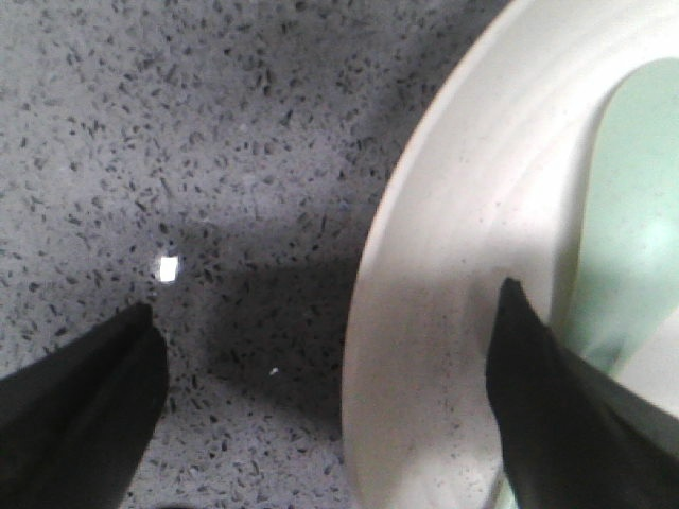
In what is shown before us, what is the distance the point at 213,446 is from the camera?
136 mm

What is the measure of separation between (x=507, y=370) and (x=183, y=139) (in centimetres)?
9.2

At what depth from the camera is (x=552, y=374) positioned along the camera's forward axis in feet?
0.29

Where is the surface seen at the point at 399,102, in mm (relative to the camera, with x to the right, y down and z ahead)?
(15, -32, 129)

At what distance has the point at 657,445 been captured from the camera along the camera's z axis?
0.07m

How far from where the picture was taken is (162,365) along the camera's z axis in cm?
10.8

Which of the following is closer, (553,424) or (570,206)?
(553,424)

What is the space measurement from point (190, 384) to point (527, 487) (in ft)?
0.27

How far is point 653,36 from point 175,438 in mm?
149

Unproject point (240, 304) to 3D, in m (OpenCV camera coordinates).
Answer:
(-0.026, 0.019, 0.133)

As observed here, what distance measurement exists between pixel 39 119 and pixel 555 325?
0.14 meters

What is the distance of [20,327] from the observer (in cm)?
13.3

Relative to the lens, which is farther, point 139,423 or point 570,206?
point 570,206

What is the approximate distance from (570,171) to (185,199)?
0.309 ft

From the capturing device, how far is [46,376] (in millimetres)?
75

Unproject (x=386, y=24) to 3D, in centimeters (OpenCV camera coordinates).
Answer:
(1.1, -5.0, 12.7)

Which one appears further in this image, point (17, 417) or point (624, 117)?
point (624, 117)

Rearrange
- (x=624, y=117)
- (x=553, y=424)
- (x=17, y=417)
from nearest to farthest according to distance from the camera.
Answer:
(x=17, y=417)
(x=553, y=424)
(x=624, y=117)

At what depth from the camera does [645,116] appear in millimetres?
121

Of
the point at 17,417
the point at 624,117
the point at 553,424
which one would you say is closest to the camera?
the point at 17,417

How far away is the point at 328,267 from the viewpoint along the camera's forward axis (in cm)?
13.2

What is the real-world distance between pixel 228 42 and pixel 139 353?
75 millimetres

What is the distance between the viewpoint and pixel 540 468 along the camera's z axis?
90 millimetres
